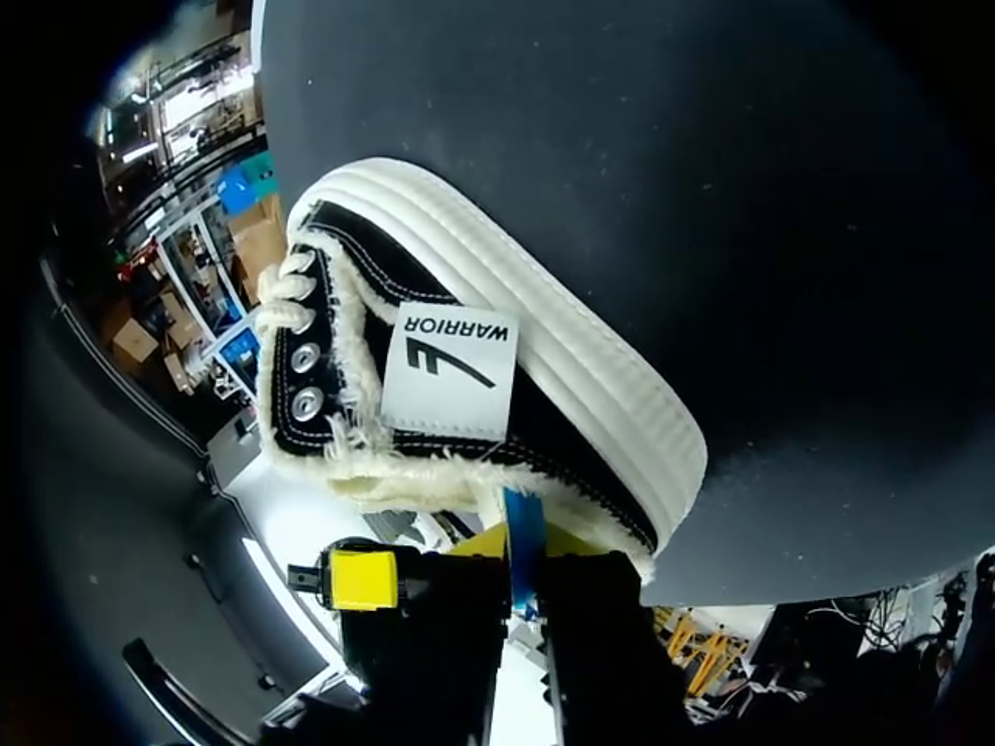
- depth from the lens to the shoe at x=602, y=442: 4 inches
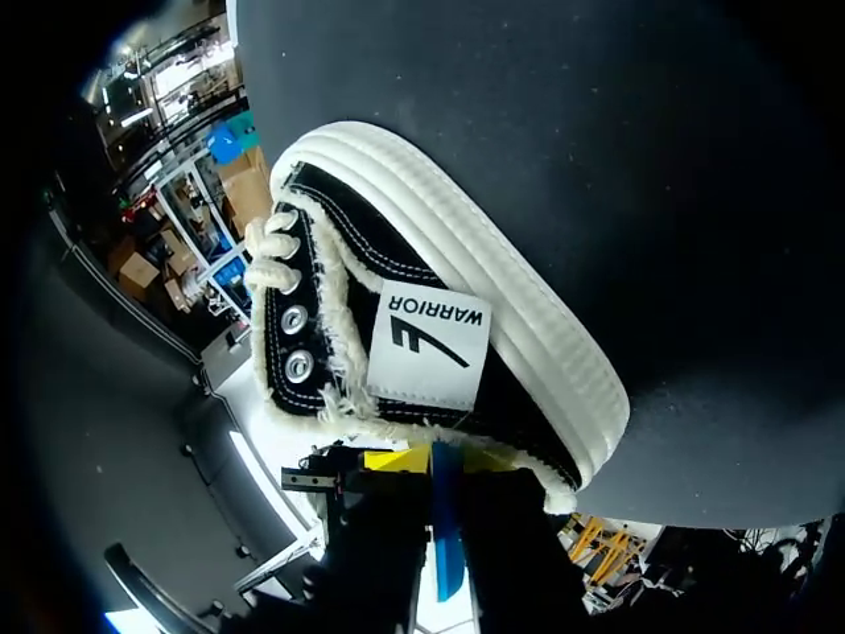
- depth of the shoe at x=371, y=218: 4 inches
